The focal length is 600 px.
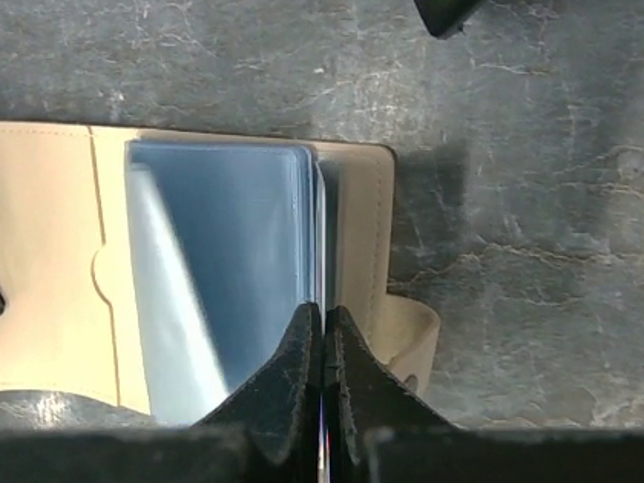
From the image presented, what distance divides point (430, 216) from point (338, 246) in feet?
0.086

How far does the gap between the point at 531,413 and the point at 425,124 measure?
0.277 feet

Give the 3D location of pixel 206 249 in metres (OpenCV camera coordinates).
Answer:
(-0.033, 0.002, 0.173)

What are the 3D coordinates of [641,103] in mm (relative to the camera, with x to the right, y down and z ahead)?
(74, -32, 137)

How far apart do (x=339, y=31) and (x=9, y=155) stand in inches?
5.08

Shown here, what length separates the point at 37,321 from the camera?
0.746 feet

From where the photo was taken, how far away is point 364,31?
0.521ft

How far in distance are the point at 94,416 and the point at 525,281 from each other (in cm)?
17.6

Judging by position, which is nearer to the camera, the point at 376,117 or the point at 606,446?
the point at 606,446

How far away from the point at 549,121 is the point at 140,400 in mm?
171

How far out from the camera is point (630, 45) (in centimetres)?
13.5

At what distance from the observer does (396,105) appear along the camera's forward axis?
6.29 inches

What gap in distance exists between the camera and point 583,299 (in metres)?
0.152

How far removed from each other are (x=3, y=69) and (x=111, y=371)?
0.377ft

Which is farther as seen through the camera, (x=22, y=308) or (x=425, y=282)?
(x=22, y=308)

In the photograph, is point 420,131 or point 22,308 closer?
point 420,131

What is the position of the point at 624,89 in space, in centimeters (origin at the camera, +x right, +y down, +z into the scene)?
(7.0, -3.5, 13.7)

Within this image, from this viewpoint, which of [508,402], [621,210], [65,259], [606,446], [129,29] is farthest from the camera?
[65,259]

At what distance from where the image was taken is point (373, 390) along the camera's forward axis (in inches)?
3.66

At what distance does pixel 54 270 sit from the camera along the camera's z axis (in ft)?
0.717

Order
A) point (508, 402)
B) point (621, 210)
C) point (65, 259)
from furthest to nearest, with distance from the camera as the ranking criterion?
point (65, 259) > point (508, 402) > point (621, 210)

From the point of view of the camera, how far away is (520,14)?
5.62 inches

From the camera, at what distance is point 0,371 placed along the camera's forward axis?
0.239 meters
